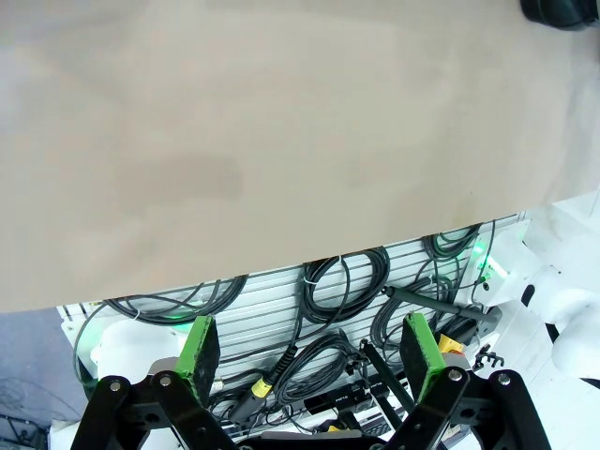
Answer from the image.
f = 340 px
Give me the range from the camera to the point at x=371, y=225. A rough figure will do. Say it as you would aloud. Thirty-six centimetres
does the point at x=550, y=134 sit further than 100 centimetres away from the lens Nope
Range to the point at x=362, y=401? A rough figure will do. Say it as you would aloud. Seventy-seven centimetres
depth from camera for the point at x=422, y=218
A rough figure will do. Say it as you would aloud. Thirty-nine centimetres
Please compare the point at x=49, y=335 and the point at x=455, y=140 and say which is nearer to the camera. The point at x=455, y=140
What is the distance between the camera and the point at x=193, y=212? A rough figure will do. Say it as you would aloud. Twenty-eight centimetres
